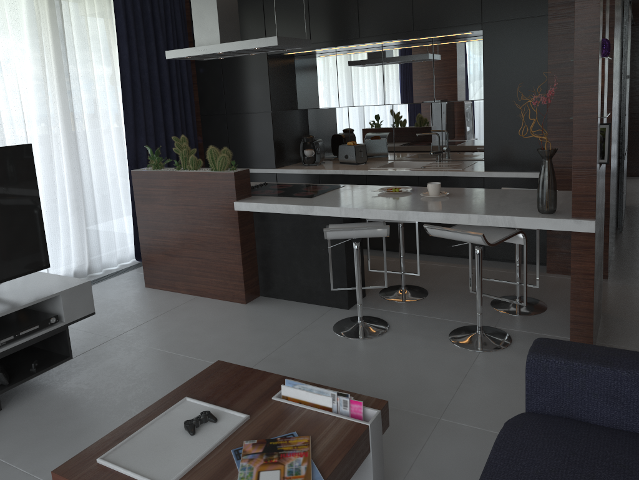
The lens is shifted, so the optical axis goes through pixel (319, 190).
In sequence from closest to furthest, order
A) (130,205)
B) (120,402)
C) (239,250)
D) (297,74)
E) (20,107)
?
(120,402) → (239,250) → (20,107) → (130,205) → (297,74)

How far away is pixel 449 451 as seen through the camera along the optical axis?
2.23 meters

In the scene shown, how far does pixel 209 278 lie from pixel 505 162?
2471 millimetres

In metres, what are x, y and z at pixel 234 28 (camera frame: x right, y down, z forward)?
(-0.65, -1.24, 4.22)

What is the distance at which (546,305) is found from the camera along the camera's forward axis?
11.8 feet

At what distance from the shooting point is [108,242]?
199 inches

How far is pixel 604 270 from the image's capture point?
13.2ft

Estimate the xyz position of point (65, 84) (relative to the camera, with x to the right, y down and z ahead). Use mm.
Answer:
(-2123, -884, 4602)

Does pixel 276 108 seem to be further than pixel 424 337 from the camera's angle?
Yes

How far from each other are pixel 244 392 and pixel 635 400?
1359 mm

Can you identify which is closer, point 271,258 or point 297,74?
point 271,258

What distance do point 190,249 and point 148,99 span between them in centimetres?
188

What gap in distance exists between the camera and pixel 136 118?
17.2 ft

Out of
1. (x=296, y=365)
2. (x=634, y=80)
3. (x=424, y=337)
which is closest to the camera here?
(x=296, y=365)

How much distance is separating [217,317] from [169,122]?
2.49 meters

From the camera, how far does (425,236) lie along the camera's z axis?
190 inches

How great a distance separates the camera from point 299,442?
69.8 inches

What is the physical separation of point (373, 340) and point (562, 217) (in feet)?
4.17

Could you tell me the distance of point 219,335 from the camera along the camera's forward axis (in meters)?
3.48

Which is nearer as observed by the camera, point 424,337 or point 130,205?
point 424,337

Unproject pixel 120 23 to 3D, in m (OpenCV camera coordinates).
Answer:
(-1.81, -1.52, 5.02)

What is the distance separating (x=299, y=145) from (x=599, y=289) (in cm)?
343

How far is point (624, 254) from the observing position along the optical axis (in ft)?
14.9
